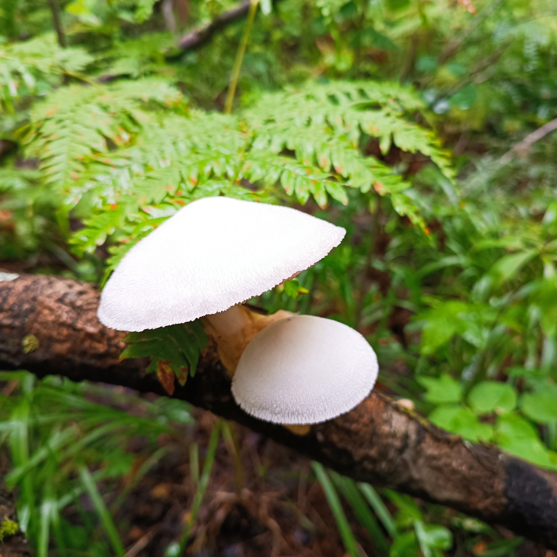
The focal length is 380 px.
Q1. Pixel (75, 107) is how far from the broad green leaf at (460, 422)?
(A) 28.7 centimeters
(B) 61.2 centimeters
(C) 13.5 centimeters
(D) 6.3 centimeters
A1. A

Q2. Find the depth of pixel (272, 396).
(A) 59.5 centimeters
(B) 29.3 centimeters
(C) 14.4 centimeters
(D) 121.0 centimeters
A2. C

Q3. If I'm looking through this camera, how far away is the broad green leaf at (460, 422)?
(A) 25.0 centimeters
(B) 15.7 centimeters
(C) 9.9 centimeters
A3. A

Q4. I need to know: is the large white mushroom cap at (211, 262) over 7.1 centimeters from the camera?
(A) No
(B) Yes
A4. B

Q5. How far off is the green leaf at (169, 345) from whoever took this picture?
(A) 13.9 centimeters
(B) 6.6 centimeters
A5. A

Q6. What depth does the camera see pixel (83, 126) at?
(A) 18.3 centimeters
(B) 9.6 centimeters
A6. A

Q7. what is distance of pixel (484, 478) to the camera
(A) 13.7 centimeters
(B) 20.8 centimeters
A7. B

